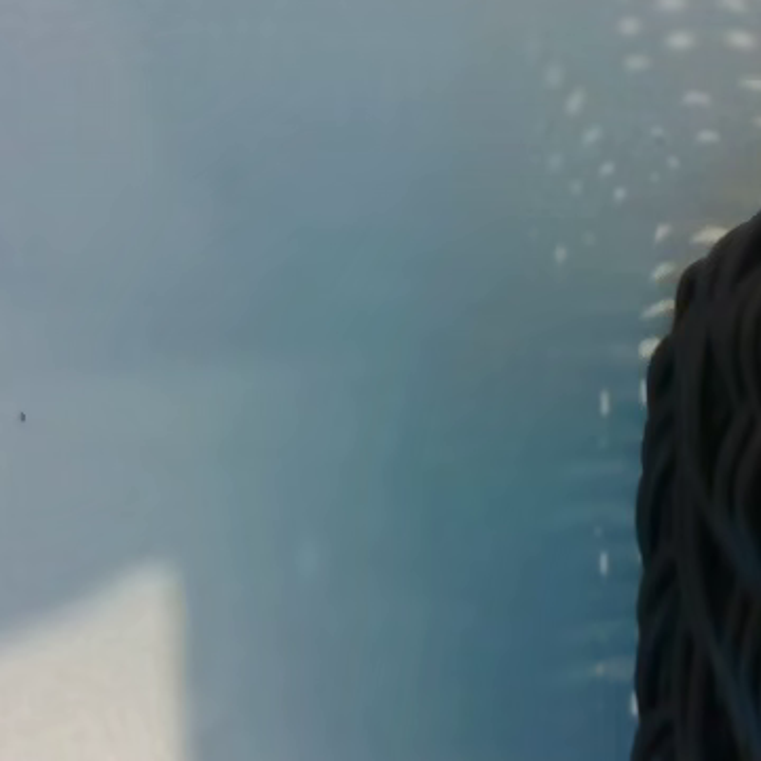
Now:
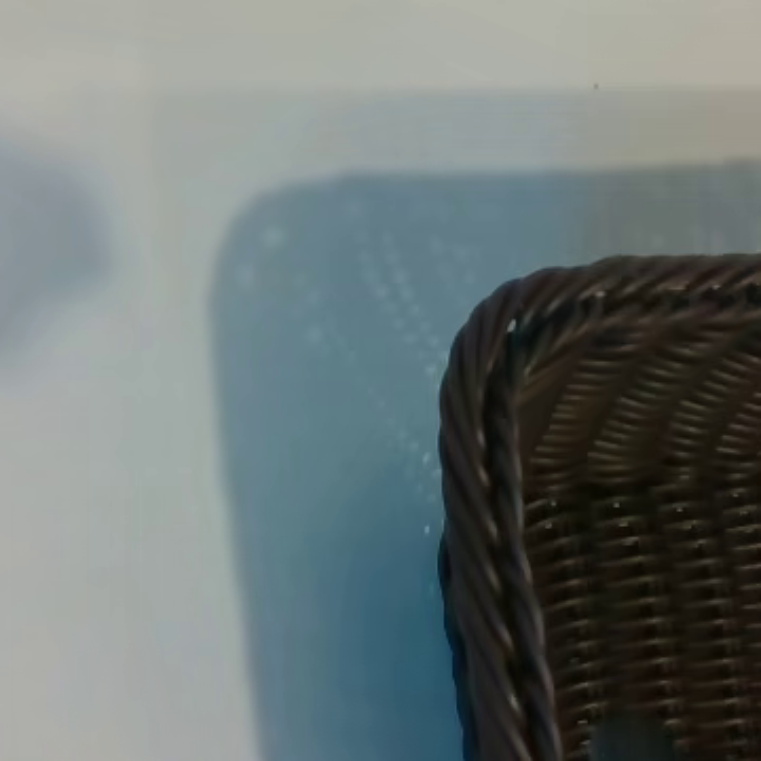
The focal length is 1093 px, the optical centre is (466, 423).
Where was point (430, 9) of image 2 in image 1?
out of view
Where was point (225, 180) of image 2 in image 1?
out of view
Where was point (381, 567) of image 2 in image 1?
[515, 376]
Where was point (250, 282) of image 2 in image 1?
out of view
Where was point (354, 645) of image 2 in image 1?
[447, 522]
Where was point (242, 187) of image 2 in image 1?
out of view
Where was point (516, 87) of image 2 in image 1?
out of view
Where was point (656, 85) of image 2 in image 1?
out of view
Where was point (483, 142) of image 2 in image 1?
out of view
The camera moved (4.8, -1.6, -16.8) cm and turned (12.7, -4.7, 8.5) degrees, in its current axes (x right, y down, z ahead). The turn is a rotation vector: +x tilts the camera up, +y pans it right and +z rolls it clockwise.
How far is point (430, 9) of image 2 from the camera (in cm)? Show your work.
Match in image 1: out of view, so can't triangulate
Depth by eye ≈ 37.2 cm
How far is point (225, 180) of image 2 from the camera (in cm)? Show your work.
Match in image 1: out of view, so can't triangulate
Depth by eye ≈ 33.3 cm
